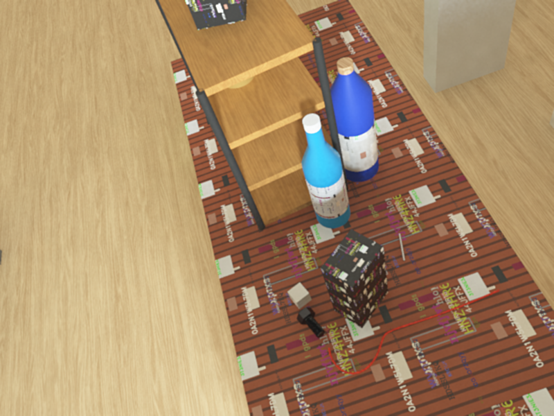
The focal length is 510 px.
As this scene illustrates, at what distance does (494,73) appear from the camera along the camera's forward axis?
2.50 m

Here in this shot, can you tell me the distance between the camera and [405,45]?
9.060 ft

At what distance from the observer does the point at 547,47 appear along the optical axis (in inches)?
99.43

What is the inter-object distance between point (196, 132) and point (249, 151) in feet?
1.11

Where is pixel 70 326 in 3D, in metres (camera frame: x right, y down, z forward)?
(-0.899, 0.515, 2.225)

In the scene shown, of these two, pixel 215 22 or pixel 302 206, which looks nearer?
pixel 215 22

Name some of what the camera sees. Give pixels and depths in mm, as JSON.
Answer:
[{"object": "bottle", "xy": [324, 177], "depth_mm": 970}, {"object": "bolt", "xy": [310, 321], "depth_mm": 984}, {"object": "box", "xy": [356, 277], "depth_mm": 840}]

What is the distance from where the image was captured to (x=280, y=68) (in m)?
1.02

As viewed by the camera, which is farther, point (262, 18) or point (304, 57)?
point (304, 57)

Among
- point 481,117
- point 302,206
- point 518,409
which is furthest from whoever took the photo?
point 481,117

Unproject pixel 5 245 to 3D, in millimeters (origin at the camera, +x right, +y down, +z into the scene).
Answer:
(-1376, 191, 2582)

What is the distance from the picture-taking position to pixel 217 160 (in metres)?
1.31

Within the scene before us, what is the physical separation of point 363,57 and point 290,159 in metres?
0.51

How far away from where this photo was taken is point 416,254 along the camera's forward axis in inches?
40.92

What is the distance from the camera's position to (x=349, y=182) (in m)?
1.18

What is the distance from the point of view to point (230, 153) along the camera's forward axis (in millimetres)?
945

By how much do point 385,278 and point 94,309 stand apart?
1.67 meters

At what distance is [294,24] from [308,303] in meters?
0.53
